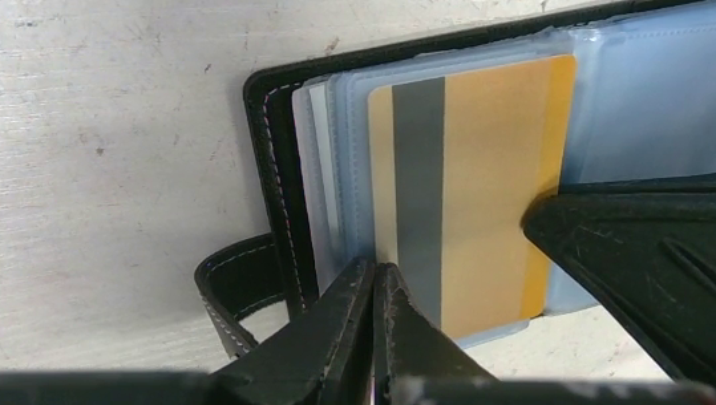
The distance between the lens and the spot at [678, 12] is 146 millimeters.
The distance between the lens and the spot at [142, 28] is 111 millimeters.
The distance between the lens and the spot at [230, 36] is 117 millimeters.
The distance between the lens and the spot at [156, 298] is 142 millimeters.
